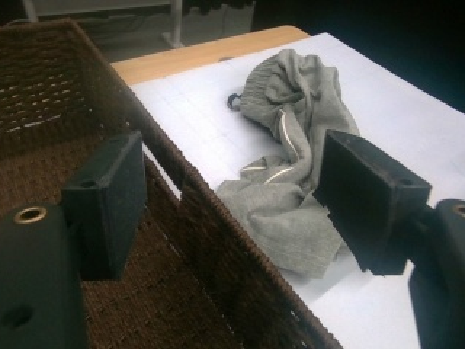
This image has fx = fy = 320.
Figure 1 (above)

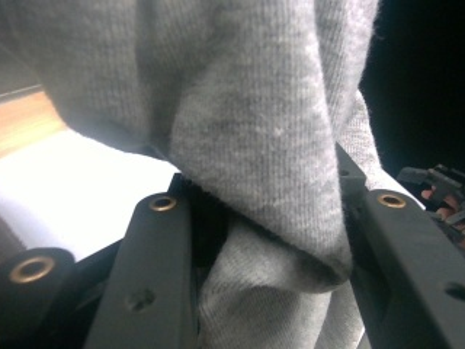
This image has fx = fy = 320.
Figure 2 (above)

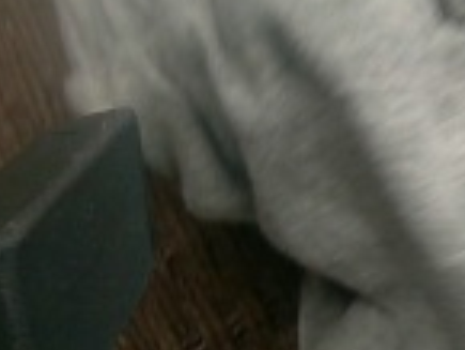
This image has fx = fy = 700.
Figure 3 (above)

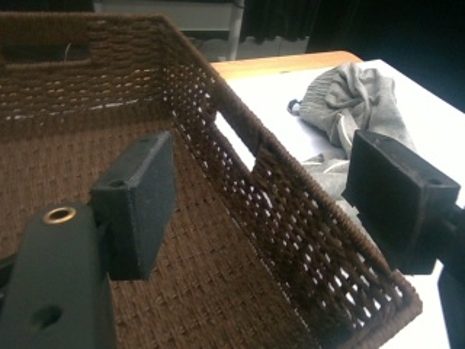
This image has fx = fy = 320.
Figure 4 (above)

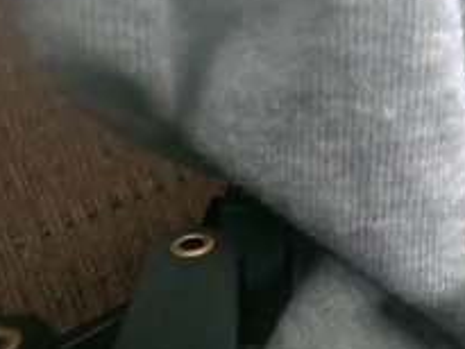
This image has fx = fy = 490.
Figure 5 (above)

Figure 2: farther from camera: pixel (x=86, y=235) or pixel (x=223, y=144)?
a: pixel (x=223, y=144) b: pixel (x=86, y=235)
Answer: b: pixel (x=86, y=235)
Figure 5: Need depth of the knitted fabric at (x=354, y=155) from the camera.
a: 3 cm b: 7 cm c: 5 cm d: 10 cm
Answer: b: 7 cm
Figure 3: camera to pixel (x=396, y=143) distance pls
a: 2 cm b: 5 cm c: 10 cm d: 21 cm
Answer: c: 10 cm
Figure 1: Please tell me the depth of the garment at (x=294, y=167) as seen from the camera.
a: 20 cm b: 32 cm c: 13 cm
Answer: b: 32 cm
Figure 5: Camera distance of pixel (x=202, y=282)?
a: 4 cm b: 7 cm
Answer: b: 7 cm
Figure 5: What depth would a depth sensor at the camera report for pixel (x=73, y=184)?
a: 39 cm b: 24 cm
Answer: b: 24 cm
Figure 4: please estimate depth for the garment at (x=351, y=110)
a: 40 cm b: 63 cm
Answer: a: 40 cm
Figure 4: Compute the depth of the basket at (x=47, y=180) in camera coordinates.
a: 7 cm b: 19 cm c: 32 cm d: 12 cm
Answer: c: 32 cm
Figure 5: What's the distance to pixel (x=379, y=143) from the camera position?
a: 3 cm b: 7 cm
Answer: b: 7 cm
